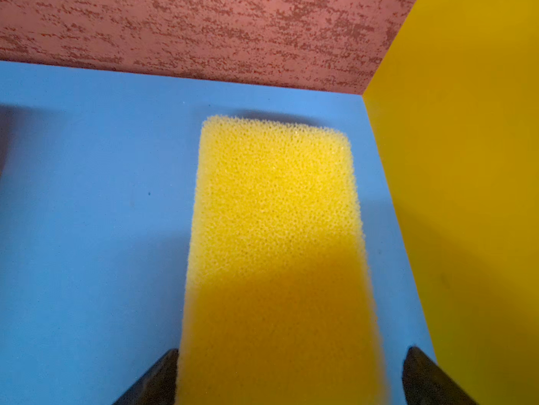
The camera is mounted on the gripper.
Question: how far in front of the tool tip is the end yellow sponge seen at (276, 250), along the approach
I need it in millimetres.
Answer: 18 mm or so.

Question: In the wrist camera image, what side-to-side and up-down translation aligns the tool tip with the end yellow sponge seen at (276, 250)? I need it in millimetres.
Answer: Roughly 4 mm left and 34 mm up.

